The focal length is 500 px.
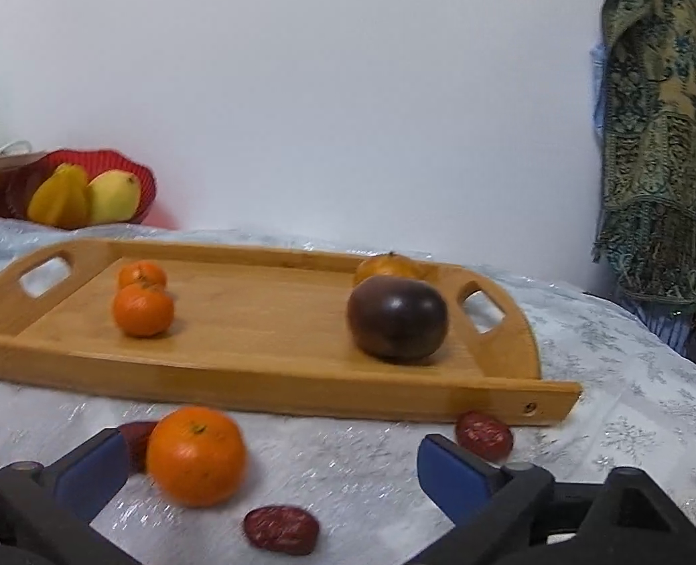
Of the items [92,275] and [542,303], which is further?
[542,303]

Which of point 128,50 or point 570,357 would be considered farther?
point 128,50

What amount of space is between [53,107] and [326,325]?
71.4cm

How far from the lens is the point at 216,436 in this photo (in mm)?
182

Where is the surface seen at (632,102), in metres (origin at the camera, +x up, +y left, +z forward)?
(0.294, -0.469, 0.679)

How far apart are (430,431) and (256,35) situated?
0.68 meters

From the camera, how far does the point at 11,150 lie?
2.391 ft

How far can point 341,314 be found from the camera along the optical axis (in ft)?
1.22

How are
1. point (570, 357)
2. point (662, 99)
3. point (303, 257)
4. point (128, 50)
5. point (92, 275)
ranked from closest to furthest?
1. point (570, 357)
2. point (92, 275)
3. point (303, 257)
4. point (662, 99)
5. point (128, 50)

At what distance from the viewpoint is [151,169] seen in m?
0.77

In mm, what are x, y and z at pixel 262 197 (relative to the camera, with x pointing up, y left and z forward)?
(137, 133, 779)

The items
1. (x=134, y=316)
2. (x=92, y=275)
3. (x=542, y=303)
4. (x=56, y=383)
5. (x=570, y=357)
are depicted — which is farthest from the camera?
(x=542, y=303)

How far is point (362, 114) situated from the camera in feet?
2.44

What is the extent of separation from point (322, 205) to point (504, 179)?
0.30 metres

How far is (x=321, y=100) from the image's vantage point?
73.7cm

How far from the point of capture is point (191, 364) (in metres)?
0.23

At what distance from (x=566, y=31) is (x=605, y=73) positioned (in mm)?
95

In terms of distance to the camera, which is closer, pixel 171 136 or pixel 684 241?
pixel 684 241

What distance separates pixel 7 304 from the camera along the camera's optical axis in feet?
0.91

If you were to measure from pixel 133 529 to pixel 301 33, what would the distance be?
2.393ft

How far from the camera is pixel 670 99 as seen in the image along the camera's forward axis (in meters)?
0.60

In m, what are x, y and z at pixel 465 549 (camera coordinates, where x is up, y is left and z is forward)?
(-0.038, -0.019, 0.064)

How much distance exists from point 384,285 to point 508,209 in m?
0.55
